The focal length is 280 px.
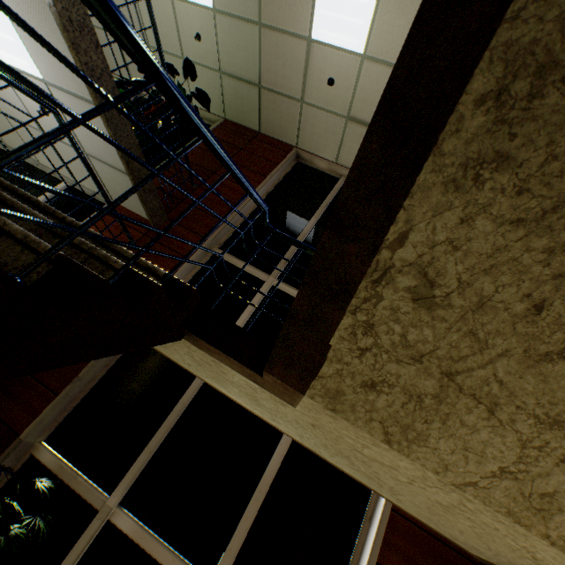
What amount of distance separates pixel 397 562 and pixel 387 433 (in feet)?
9.07

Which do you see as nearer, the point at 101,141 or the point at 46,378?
the point at 46,378

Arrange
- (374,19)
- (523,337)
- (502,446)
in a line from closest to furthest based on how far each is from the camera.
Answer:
(523,337)
(502,446)
(374,19)

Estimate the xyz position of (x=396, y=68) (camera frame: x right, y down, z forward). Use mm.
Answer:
(364, -682, 900)

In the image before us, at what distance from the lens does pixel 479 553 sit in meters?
2.59

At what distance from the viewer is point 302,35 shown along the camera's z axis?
4.87m

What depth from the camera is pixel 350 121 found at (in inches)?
217

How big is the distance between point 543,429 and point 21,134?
7.73m

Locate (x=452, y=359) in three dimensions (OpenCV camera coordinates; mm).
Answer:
(684, 311, 1137)

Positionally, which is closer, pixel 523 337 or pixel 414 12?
pixel 523 337

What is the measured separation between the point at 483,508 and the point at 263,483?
2.61 metres

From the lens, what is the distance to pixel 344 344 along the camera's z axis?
51.3 inches

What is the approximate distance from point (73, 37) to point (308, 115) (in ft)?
13.7

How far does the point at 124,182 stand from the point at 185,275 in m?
1.74

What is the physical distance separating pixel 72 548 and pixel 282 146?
23.7 feet

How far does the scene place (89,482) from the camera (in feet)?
10.6

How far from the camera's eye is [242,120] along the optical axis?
6746mm

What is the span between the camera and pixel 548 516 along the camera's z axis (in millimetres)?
1197

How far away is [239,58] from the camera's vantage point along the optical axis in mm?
5691

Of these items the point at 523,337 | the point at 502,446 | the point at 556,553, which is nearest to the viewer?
the point at 523,337

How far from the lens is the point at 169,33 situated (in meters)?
6.06

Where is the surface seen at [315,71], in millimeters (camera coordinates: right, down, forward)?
(606, -3852, 5168)

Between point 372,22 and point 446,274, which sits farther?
point 372,22
